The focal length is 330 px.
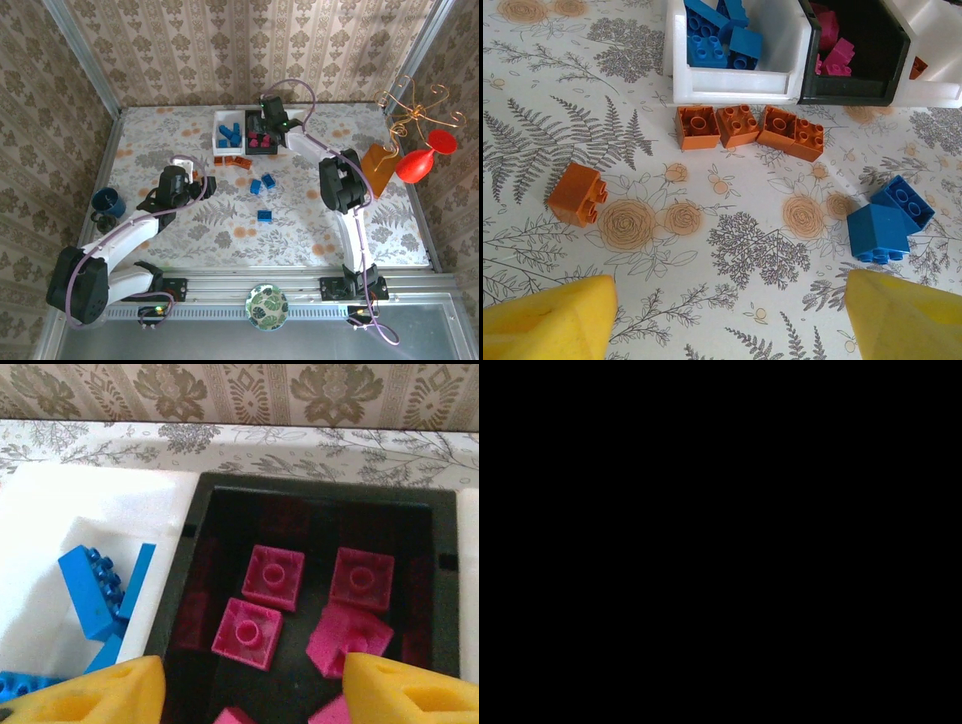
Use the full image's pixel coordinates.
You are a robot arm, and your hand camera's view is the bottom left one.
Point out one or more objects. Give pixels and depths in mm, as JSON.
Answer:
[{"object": "black tray", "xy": [315, 487], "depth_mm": 154}]

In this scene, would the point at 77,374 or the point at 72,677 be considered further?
the point at 77,374

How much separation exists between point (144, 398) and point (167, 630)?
0.25m

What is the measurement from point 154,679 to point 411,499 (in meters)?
0.12

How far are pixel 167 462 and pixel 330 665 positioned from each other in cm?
21.0

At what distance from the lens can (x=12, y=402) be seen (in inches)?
14.26

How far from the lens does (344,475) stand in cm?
24.4

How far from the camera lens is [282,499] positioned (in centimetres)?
15.9

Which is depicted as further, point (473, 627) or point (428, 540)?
point (428, 540)

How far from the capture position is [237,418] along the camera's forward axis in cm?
30.3

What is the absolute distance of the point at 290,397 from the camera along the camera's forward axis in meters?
0.27

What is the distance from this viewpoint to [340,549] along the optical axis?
19.0cm

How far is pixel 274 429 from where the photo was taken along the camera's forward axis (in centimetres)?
27.7

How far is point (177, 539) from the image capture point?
159mm

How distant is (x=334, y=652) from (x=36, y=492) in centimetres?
20.0

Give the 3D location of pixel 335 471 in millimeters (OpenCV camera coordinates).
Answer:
(73, -55, 247)

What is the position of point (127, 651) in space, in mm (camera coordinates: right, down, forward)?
(-48, 45, 140)

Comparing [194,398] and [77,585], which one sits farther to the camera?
[194,398]
